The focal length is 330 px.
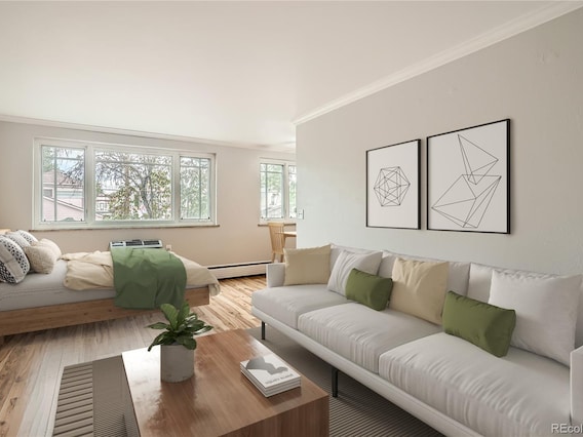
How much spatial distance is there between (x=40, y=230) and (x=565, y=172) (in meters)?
5.78

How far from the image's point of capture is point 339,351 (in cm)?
213

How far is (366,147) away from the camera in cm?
353

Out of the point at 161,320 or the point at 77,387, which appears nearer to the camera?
the point at 77,387

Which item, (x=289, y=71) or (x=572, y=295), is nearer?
(x=572, y=295)

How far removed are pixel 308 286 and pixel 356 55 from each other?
6.72ft

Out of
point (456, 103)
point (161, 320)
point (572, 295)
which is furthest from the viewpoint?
point (161, 320)

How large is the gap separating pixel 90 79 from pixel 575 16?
377cm

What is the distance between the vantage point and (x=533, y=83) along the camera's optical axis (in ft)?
7.29

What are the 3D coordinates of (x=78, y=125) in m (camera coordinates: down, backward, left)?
(-1.33, -4.74, 3.04)

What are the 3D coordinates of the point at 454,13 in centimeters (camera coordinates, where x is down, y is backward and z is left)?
(-133, -216, -105)

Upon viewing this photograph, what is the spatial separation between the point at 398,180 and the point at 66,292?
331 cm

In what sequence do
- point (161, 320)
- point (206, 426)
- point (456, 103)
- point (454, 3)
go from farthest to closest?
point (161, 320) → point (456, 103) → point (454, 3) → point (206, 426)

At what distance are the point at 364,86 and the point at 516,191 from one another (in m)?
1.75

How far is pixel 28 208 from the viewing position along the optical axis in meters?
4.52

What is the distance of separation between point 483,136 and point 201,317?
3.24m

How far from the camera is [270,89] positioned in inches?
136

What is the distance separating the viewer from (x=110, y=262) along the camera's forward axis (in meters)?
3.58

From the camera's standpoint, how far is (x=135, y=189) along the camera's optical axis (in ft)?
17.5

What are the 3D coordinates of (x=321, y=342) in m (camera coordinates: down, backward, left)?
(0.85, -2.29, -0.21)

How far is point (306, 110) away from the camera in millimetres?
4161

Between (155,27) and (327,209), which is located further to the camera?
(327,209)

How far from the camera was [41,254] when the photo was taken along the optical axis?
10.6 ft
